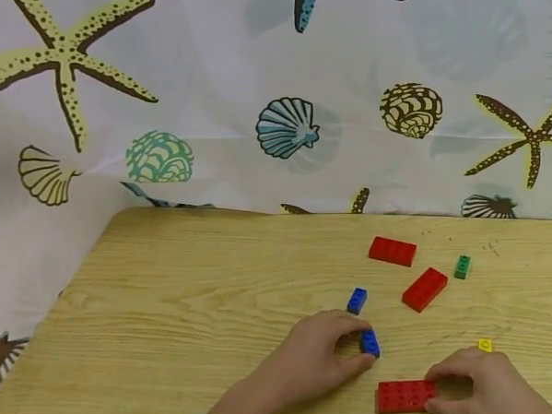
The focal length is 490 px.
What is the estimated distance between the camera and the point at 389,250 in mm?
699

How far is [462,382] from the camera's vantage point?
1.801ft

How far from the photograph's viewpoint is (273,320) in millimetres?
675

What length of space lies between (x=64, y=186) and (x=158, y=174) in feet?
0.381

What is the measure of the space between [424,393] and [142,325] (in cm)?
36.3

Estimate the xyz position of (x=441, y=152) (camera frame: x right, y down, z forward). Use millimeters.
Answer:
(226, -82, 658)

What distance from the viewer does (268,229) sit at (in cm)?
79.8

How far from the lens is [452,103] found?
0.582 m

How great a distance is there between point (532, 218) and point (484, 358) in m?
0.341

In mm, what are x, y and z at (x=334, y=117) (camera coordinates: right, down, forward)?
(75, -132, 656)

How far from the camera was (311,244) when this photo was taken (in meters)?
0.759

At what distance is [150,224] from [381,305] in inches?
15.59

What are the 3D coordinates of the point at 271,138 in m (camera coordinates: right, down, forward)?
(-0.006, -0.103, 0.699)

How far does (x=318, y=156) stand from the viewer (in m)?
0.721

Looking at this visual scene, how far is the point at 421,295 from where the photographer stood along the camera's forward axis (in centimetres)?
64.1

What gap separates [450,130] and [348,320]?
0.297 meters

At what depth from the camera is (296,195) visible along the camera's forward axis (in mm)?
781
